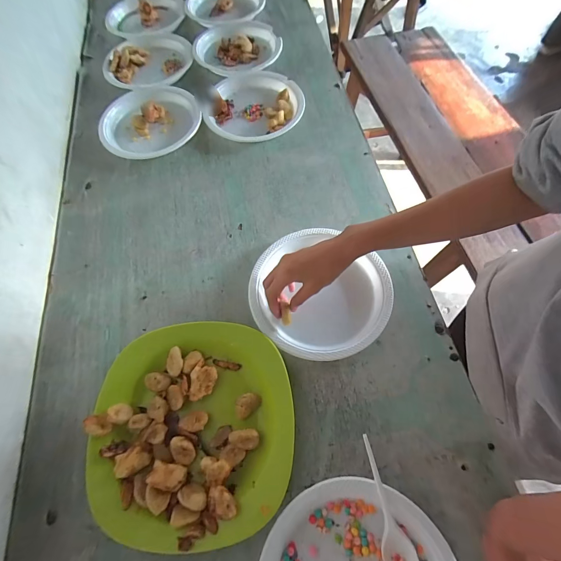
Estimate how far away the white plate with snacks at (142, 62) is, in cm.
69.5
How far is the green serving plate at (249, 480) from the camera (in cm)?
38.3
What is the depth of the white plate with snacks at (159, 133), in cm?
61.5
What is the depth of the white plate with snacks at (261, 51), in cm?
71.3
